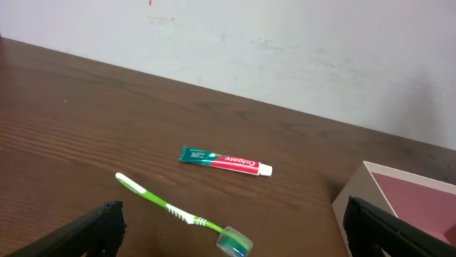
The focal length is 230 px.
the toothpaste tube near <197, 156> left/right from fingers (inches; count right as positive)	-2.0
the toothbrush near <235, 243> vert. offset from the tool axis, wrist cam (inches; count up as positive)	-5.9
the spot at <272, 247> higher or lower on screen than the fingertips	lower
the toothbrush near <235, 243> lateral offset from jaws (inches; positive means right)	0.3
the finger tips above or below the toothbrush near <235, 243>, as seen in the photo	above
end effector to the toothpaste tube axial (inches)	9.3
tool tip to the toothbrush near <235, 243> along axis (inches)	3.9
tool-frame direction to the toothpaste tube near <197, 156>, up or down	down
